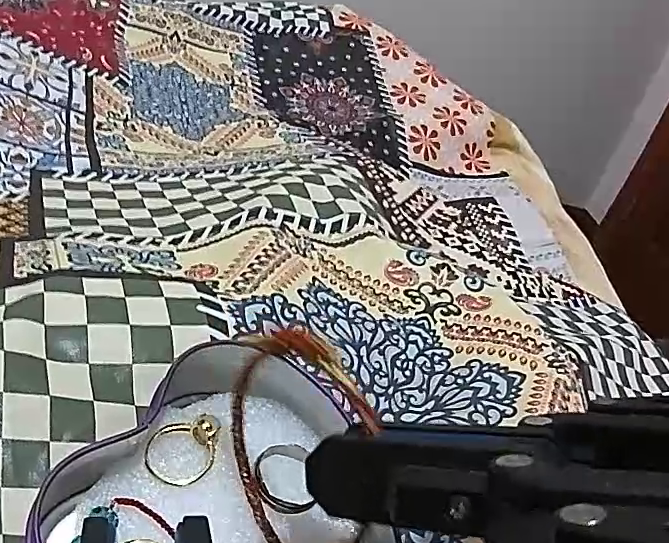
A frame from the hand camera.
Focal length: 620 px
Question: please estimate depth for pixel (466, 378)
Answer: I'd say 25.6 cm.

Question: Looking at this photo, is pixel (189, 62) farther from the camera than pixel (421, 238)? Yes or no?
Answer: Yes.

Question: Find the distance between pixel (641, 525) and the camera.
Answer: I'd estimate 7.4 cm.

Question: depth from camera for pixel (143, 402)
Answer: Somewhere near 18.8 cm.

